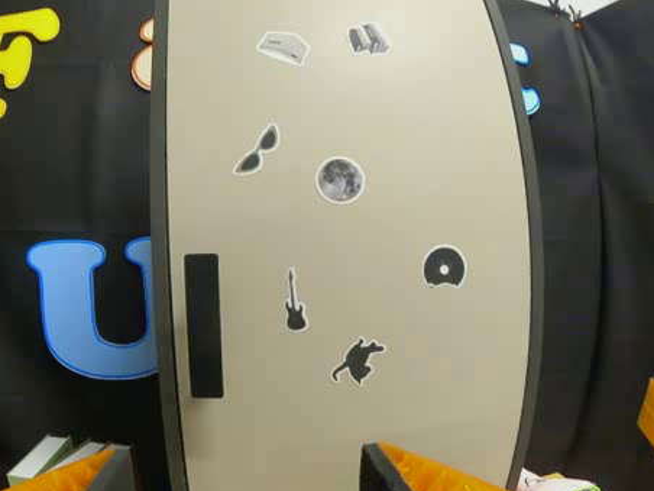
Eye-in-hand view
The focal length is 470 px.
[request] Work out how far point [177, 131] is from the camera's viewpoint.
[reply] Looks like 419 millimetres.
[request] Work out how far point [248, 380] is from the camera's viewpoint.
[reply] Looks like 419 millimetres.
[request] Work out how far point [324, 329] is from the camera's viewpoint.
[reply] Looks like 426 millimetres.
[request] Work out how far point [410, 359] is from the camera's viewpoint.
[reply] Looks like 432 millimetres.
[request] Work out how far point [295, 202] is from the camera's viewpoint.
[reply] Looks like 426 millimetres.
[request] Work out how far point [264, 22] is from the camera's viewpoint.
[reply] Looks like 429 millimetres.
